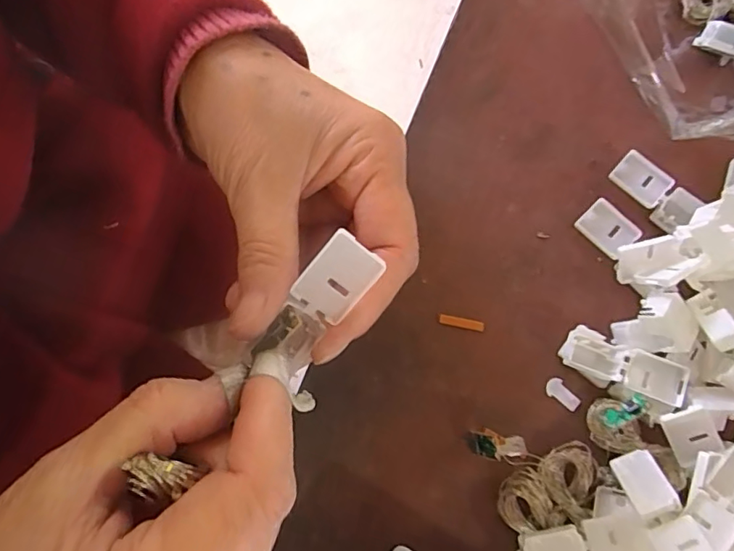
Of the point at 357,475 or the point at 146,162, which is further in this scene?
the point at 146,162

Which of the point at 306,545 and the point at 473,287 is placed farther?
the point at 473,287

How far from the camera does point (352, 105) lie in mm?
188

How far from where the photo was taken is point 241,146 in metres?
0.18

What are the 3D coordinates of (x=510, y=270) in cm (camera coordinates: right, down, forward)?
(7.2, -0.3, 26.7)

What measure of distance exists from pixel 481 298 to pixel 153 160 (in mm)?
220

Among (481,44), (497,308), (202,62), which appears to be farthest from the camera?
(481,44)

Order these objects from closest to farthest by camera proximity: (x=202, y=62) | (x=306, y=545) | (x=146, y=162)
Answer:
(x=202, y=62)
(x=306, y=545)
(x=146, y=162)

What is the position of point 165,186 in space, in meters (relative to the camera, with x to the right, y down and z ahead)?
(-0.130, -0.057, 0.341)

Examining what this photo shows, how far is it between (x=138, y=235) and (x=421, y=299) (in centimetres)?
19.5

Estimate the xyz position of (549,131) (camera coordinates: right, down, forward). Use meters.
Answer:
(0.098, -0.077, 0.284)

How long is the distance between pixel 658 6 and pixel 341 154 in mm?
238

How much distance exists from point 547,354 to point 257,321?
157 millimetres

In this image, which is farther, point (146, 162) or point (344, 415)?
point (146, 162)

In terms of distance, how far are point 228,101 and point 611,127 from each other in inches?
8.21

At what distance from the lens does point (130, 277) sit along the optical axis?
1.116 ft

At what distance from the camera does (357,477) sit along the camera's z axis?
0.788ft

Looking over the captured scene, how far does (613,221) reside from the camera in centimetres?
26.7

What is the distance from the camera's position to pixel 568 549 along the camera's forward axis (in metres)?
0.22

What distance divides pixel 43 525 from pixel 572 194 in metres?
0.26

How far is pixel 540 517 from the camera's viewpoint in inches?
9.08

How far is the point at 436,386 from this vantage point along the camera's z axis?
10.02 inches

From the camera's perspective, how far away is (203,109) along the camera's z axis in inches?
7.25
